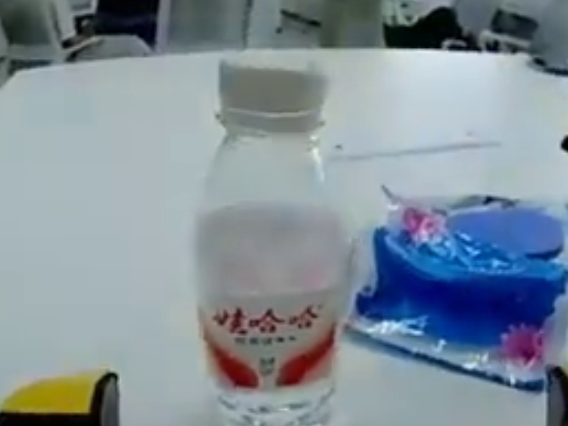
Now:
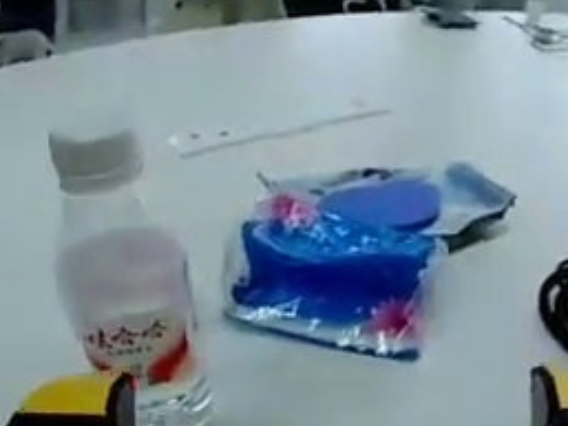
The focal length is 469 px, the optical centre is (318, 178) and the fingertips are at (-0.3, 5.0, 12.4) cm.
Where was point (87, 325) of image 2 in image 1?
[223, 301]
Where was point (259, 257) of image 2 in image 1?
[388, 267]
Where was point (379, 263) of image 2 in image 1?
[513, 286]
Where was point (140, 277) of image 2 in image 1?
[303, 249]
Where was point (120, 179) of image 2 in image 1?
[299, 126]
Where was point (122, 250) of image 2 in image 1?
[288, 214]
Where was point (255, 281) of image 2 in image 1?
[380, 292]
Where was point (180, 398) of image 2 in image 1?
[298, 406]
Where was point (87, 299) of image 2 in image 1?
[228, 269]
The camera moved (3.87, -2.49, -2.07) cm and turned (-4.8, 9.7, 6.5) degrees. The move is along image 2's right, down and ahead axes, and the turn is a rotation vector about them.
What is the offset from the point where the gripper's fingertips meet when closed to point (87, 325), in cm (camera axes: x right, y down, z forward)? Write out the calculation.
Same point in image 1: (223, 301)
Lens distortion: too large to triangulate
Depth ≈ 15.9 cm
Right of the camera ≈ -9.0 cm
Down from the camera ≈ 5.7 cm
From the fingertips = (right, down, depth) − fingertips = (-9.0, 5.7, 15.9) − (-0.3, 5.0, 12.4) = (-8.7, 0.7, 3.5) cm
Would the fingertips close on that exact spot? no
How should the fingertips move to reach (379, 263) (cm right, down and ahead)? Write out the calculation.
Same point in image 1: (513, 286)
Lens distortion: too large to triangulate
Depth ≈ 30.0 cm
Right of the camera ≈ 3.9 cm
Down from the camera ≈ 5.6 cm
From the fingertips = (right, down, depth) − fingertips = (3.9, 5.6, 30.0) − (-0.3, 5.0, 12.4) = (4.2, 0.6, 17.6) cm
Would the fingertips close on that exact spot? no
